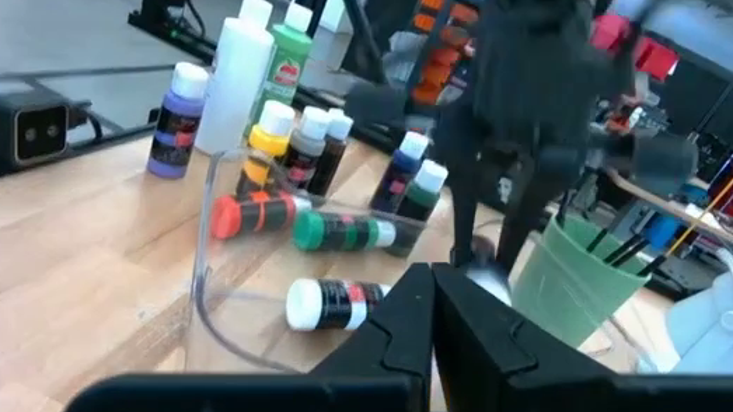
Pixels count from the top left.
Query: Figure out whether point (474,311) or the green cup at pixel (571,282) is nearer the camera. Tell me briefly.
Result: Point (474,311), I think.
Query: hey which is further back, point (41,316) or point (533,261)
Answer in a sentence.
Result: Point (533,261) is the farther one.
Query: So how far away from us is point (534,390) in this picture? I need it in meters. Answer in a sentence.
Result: I'd say 0.052 m.
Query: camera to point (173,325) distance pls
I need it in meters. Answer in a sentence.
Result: I'd say 0.286 m.
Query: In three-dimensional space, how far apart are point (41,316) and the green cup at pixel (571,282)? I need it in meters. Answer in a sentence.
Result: That's roughly 0.348 m.
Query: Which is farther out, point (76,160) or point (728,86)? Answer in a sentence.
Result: Point (728,86) is farther.
